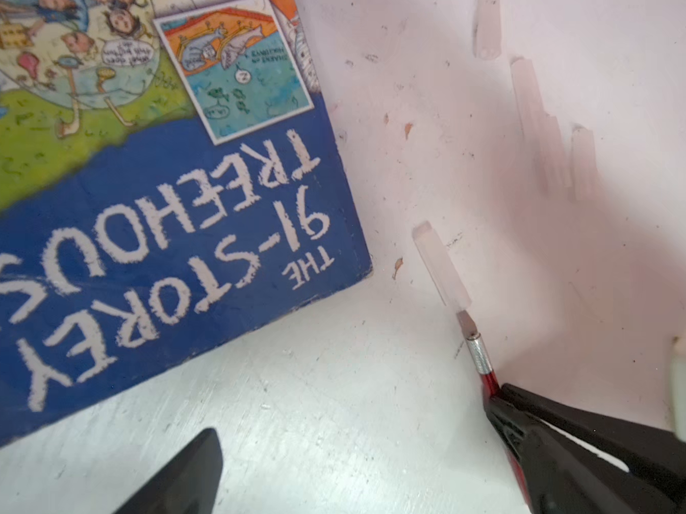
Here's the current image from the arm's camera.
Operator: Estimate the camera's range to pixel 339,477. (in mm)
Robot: 158
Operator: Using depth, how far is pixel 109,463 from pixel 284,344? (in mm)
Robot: 71
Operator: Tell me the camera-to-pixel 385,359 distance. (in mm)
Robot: 164
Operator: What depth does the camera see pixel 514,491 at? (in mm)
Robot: 192
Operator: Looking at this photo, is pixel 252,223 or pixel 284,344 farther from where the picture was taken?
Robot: pixel 284,344
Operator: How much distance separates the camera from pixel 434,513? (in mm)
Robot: 175
